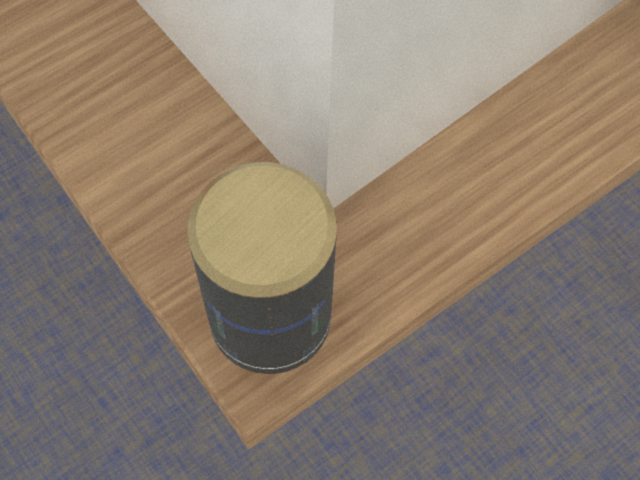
| camera depth of the can at (x=265, y=264) | 17.8 in |
| pixel (x=501, y=233) z distance from camera | 23.4 in |
| depth separation pixel (x=314, y=354) to pixel (x=125, y=457) | 25.2 in |
| 3D distance between the can at (x=265, y=264) and pixel (x=314, y=354) | 4.6 in |
